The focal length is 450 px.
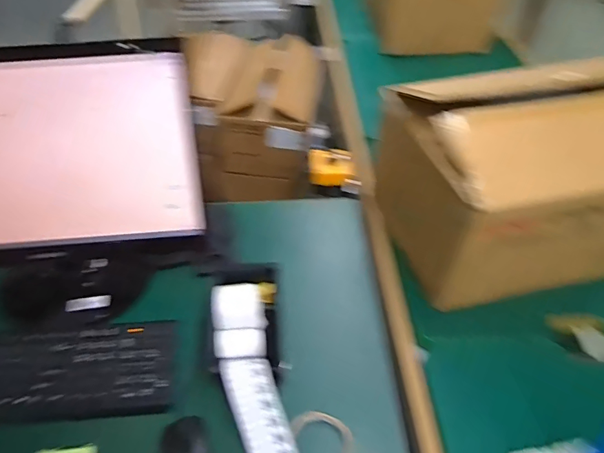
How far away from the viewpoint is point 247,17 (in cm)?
183.3

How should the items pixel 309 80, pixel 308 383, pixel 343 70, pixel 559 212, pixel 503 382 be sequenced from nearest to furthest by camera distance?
1. pixel 559 212
2. pixel 503 382
3. pixel 308 383
4. pixel 343 70
5. pixel 309 80

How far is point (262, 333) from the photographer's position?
701mm

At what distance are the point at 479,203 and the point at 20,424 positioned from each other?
69.1 cm

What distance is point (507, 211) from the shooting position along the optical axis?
558mm

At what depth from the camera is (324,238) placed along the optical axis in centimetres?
87.2

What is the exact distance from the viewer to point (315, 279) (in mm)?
866

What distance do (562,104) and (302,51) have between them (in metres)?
0.949

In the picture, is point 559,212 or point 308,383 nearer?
point 559,212

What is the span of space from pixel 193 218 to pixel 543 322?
54.4 cm

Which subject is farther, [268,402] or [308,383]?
[308,383]

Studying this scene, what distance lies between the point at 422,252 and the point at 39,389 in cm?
61.3

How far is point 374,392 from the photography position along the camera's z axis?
80.5 centimetres

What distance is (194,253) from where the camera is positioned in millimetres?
799

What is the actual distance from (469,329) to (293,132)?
35.42 inches

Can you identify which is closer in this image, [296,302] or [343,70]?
[296,302]

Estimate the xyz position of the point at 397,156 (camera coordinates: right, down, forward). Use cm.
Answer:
(15.9, -12.0, 77.6)

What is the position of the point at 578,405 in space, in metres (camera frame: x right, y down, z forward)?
(0.368, 0.239, 0.635)

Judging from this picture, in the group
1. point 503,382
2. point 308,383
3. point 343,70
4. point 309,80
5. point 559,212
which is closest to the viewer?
point 559,212

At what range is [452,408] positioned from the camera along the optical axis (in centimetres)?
72.6

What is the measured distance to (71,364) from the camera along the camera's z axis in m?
0.655

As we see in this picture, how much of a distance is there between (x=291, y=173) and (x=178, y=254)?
77.8 centimetres

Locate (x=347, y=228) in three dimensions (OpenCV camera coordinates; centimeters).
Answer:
(8.6, 0.3, 88.0)
